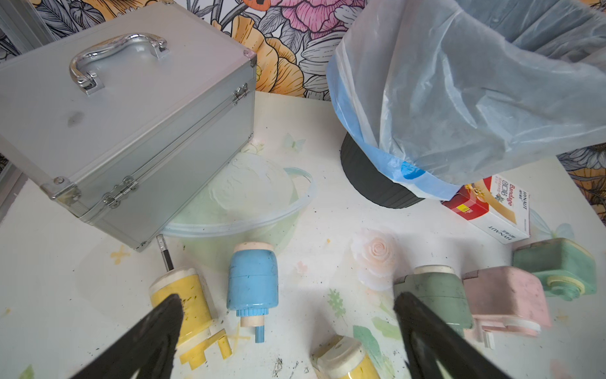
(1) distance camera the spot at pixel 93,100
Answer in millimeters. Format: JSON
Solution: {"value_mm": 199}
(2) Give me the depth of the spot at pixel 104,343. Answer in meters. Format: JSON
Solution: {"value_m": 0.25}
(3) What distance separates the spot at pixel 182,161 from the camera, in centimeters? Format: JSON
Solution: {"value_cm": 26}
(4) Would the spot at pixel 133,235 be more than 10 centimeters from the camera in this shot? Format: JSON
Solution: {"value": true}
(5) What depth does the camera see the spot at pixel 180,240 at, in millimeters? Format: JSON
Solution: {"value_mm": 311}
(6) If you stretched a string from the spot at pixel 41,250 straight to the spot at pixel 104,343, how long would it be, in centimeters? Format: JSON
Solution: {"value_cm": 14}
